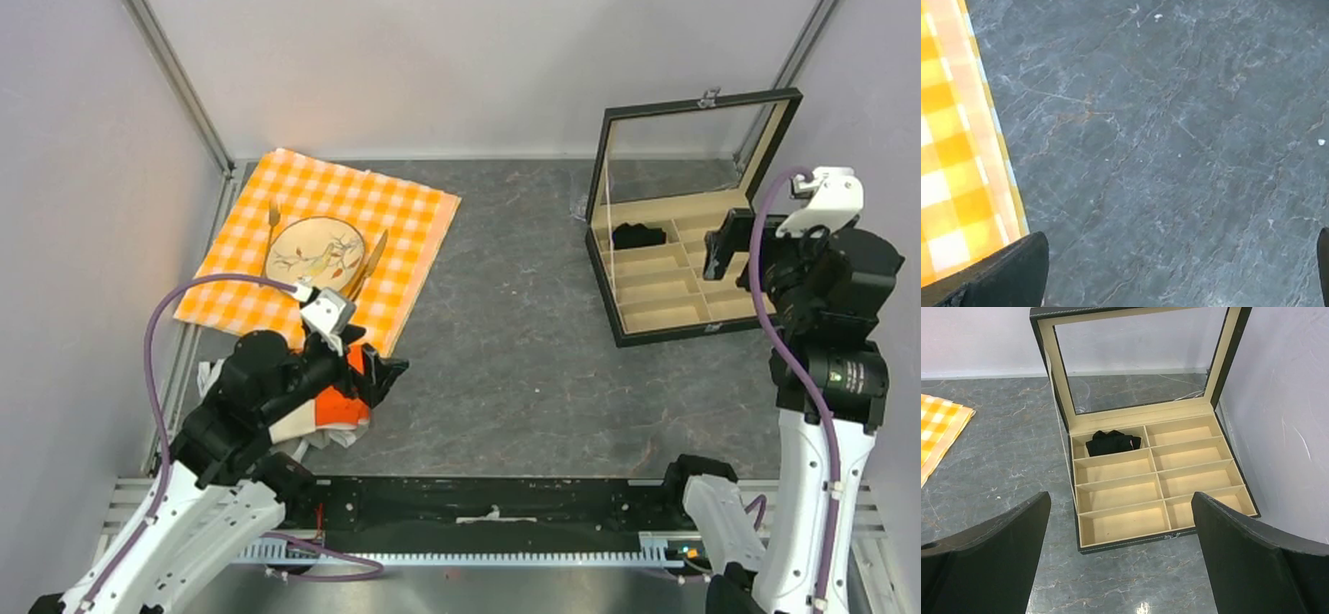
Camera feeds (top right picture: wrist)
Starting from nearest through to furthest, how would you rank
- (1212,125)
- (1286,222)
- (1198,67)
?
1. (1286,222)
2. (1212,125)
3. (1198,67)

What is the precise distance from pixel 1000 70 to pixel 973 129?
66 mm

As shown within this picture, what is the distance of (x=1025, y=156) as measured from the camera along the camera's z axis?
0.40 meters

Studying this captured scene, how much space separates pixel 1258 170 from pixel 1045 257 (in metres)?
0.29

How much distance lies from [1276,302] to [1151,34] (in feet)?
0.91

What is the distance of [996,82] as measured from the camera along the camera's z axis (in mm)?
434

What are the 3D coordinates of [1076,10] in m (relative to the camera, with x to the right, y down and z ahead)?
(-0.046, -0.139, 0.476)

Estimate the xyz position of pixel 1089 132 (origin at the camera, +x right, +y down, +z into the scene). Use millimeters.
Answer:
(-30, -18, 416)

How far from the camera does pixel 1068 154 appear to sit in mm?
406

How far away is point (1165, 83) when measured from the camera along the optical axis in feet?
1.45

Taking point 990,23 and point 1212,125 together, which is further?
point 990,23

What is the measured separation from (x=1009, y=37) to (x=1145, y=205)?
0.672 feet

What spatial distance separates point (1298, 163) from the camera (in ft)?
1.34

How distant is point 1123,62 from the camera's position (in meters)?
0.45

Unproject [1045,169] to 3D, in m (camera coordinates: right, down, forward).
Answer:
(-0.064, 0.014, 0.399)

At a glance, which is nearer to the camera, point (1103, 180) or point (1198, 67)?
point (1103, 180)

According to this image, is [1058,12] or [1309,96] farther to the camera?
[1058,12]

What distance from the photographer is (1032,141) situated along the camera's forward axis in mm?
410

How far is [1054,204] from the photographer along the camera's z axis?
38.5cm

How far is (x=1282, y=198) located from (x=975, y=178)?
255 millimetres

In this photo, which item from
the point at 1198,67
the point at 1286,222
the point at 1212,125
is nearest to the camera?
the point at 1286,222

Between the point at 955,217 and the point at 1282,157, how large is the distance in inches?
10.91

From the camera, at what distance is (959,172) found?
38.9cm
